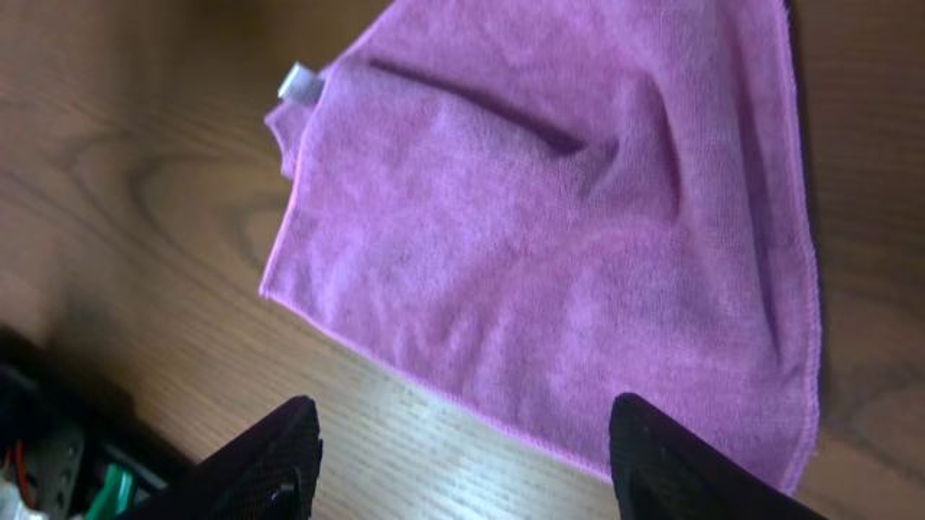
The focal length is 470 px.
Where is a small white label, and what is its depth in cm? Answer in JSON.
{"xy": [304, 84], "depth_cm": 25.7}
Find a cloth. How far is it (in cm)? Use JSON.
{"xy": [544, 246], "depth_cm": 21.7}
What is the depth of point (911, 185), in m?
0.175
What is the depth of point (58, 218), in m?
0.385
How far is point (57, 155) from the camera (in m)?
0.392
